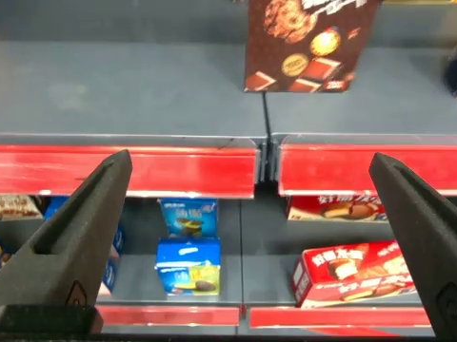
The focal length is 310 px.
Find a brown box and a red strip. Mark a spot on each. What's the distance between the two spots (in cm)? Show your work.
Brown box: pixel (309, 33), depth ≈ 22.1 cm
Red strip: pixel (324, 169), depth ≈ 22.9 cm
Difference in the image plane ≈ 9.8 cm
Depth difference = 22.9 − 22.1 = 0.8 cm
Distance = √(difference in the image plane² + depth difference²) = √(9.8² + 0.8²) = 9.8 cm
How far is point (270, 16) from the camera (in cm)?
21.3
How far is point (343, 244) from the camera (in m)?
0.600
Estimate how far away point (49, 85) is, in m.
0.274
